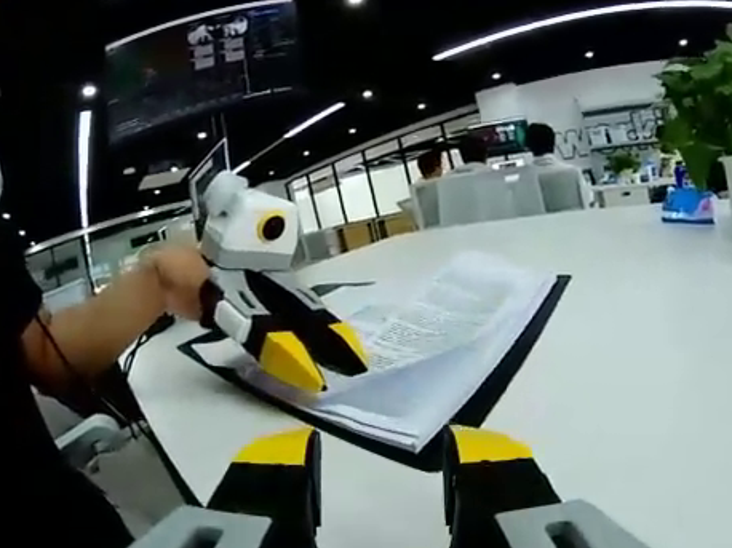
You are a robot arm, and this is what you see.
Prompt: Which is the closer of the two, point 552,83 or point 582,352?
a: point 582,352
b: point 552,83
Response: a

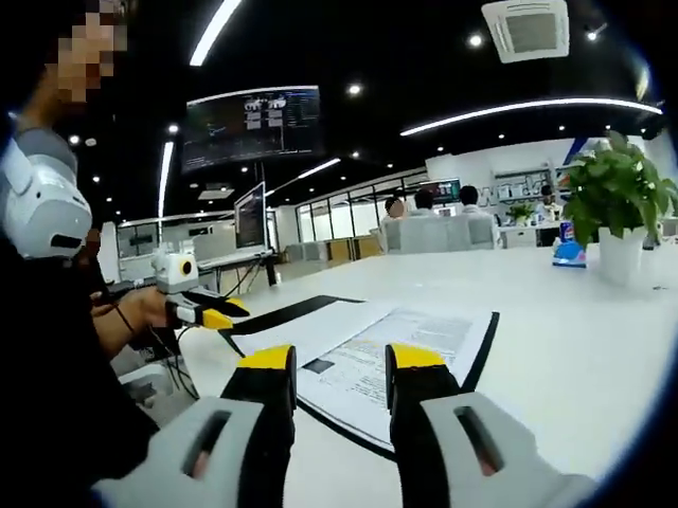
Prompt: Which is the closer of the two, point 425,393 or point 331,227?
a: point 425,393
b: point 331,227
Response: a

